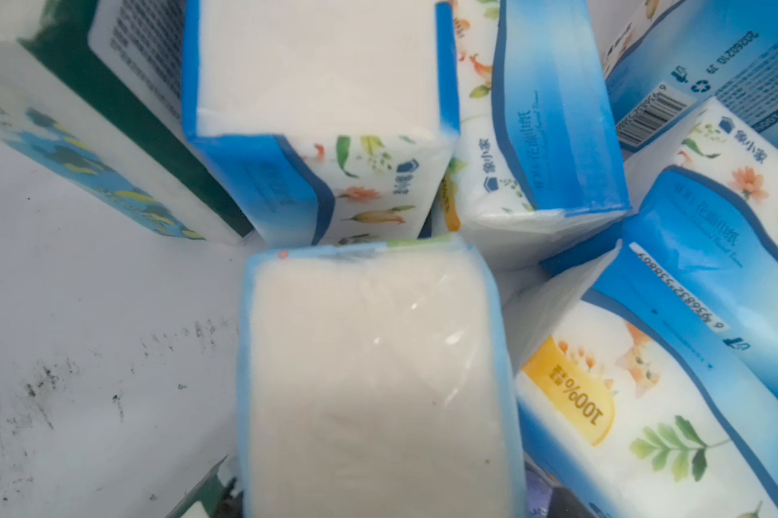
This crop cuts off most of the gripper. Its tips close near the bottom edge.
**Question:** What horizontal-and-vertical displacement aligns the gripper with the soft pale-blue tissue pack @ (371, 433) in inches? Just the number. Count right and down as positive.
**Answer:** (-0.3, -1.2)

